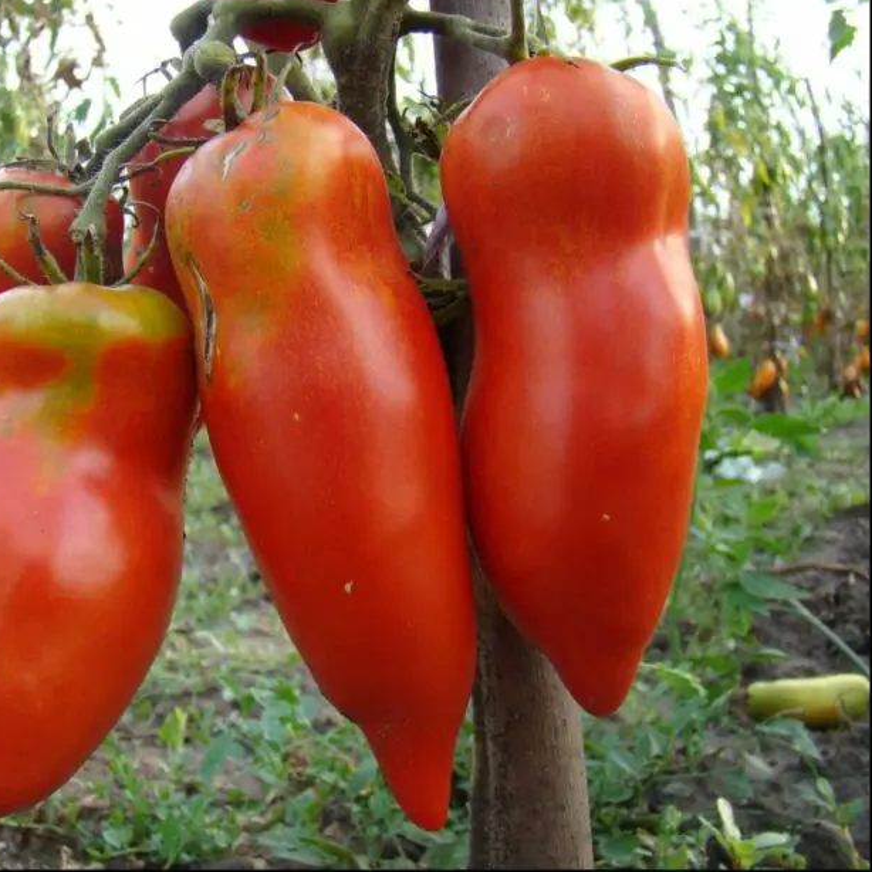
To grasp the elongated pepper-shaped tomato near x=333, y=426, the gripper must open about 4.3 centimetres.
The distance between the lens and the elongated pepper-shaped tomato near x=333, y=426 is 34.0 centimetres.
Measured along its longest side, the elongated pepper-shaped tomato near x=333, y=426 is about 13.5 centimetres.
